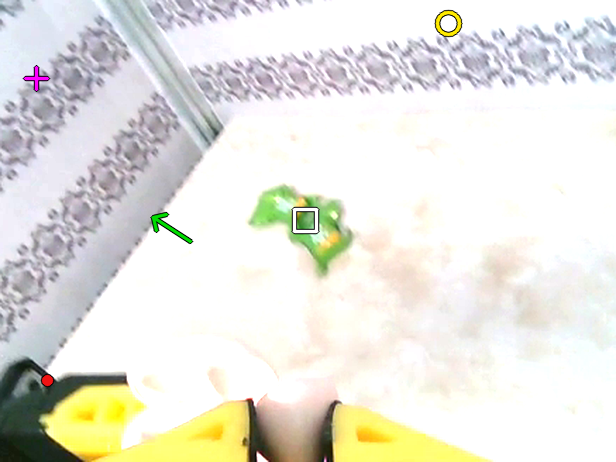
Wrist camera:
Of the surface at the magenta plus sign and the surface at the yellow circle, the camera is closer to the surface at the yellow circle.
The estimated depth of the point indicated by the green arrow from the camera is 85cm.
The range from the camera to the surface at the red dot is 23cm.
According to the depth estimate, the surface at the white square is 63cm from the camera.
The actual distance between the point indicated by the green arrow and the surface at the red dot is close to 64cm.
